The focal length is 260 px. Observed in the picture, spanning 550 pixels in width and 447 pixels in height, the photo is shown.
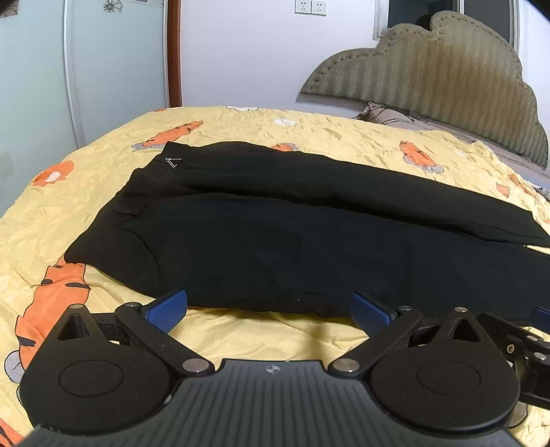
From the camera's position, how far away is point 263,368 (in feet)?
0.197

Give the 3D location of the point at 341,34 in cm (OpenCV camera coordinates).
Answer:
(43.9, -123.6, 123.5)

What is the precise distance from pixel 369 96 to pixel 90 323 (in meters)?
1.778

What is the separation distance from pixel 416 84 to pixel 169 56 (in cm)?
157.8

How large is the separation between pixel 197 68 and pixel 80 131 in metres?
1.050

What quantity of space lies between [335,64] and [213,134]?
48.59 inches

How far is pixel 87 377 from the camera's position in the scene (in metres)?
0.044

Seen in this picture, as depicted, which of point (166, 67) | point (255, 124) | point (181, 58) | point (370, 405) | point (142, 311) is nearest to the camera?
point (370, 405)

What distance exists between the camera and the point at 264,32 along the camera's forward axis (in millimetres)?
1277

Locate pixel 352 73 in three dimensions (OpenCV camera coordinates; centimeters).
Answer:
(51.1, -99.0, 135.1)

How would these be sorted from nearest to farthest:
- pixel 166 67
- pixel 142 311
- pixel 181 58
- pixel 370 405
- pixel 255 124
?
pixel 370 405, pixel 142 311, pixel 255 124, pixel 166 67, pixel 181 58

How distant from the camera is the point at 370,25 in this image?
116.4 cm

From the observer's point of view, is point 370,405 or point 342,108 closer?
point 370,405

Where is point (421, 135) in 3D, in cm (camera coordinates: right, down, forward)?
(51.7, -32.5, 73.3)

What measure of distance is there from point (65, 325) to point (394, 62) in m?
1.835

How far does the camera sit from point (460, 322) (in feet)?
0.247

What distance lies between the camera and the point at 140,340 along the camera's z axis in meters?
0.070

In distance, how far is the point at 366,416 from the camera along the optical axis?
0.042 meters

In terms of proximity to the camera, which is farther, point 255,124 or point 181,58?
point 181,58

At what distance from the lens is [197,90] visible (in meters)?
1.512

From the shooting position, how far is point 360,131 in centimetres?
66.5

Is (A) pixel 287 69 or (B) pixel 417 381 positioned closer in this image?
(B) pixel 417 381

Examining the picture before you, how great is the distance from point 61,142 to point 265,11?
1.396m
